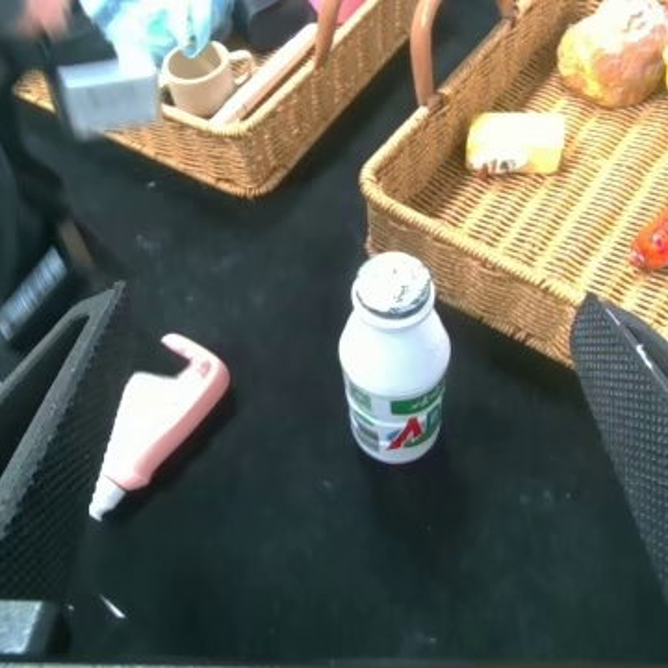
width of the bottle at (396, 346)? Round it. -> 5 cm
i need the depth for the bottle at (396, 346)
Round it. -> 26 cm
